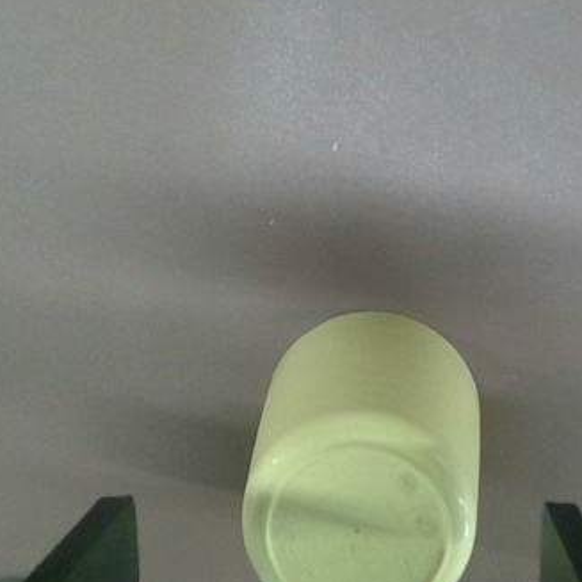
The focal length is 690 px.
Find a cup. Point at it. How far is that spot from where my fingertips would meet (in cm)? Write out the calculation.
Where the fingertips would meet: pixel (345, 518), depth ≈ 16.4 cm
Cup: pixel (363, 470), depth ≈ 16.0 cm
Forward = object depth - fingertip depth = 16.0 - 16.4 = -0.4 cm
Right of the fingertips ≈ 0.5 cm
Down from the fingertips ≈ -1.3 cm
Straight-line distance = √(forward² + right² + down²) = √((-0.4)² + 0.5² + (-1.3)²) = 1.4 cm
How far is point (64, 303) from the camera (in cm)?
23.9
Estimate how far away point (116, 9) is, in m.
0.227
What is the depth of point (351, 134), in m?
0.230
